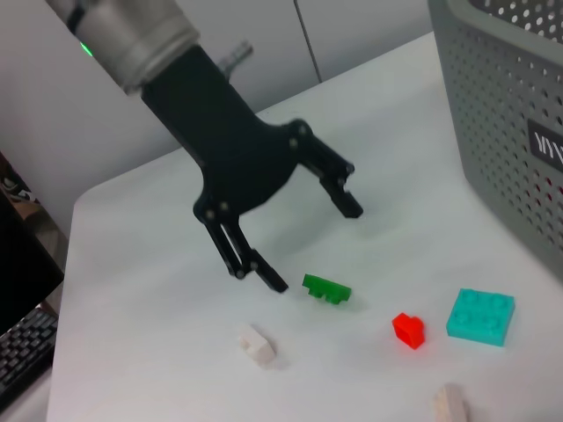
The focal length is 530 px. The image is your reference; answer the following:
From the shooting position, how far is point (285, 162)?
0.333 metres

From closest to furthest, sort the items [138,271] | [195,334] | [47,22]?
[195,334]
[138,271]
[47,22]

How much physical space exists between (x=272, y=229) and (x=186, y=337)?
4.78 inches

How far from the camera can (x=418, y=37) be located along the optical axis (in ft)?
2.307

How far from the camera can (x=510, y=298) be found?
31.9 centimetres

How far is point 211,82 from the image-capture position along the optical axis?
31.1 cm

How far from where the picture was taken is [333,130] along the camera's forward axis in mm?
565

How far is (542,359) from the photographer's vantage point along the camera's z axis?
29.2 centimetres

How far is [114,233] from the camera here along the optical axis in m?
0.560

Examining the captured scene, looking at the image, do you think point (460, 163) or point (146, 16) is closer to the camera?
point (146, 16)

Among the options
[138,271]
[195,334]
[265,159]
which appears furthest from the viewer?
[138,271]

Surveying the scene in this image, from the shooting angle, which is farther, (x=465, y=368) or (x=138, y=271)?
(x=138, y=271)

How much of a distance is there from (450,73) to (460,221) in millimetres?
111

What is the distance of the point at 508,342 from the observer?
0.307m

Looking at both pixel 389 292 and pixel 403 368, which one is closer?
pixel 403 368

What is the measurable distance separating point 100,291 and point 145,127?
0.816 ft

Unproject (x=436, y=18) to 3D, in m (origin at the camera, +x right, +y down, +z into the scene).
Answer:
(0.092, -0.120, 0.330)

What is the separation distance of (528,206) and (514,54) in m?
0.099

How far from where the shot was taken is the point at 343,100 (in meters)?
0.613

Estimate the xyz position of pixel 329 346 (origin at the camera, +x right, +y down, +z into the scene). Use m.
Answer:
(0.028, 0.087, 0.348)

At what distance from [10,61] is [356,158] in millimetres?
388

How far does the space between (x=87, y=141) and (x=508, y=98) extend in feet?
1.686

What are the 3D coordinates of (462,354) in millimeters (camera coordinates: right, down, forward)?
(101, 82, 311)
